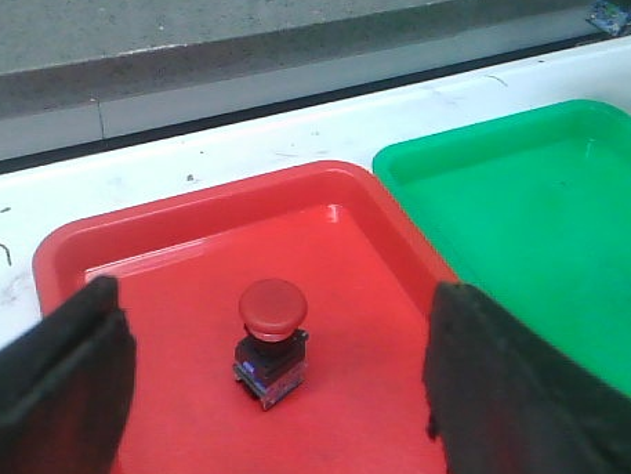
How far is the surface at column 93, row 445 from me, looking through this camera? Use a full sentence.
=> The camera sees the surface at column 93, row 445 at a depth of 9.7 cm.
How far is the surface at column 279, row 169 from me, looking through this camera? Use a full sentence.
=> The camera sees the surface at column 279, row 169 at a depth of 58.6 cm.
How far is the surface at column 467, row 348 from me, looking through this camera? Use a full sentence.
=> The camera sees the surface at column 467, row 348 at a depth of 10.3 cm.
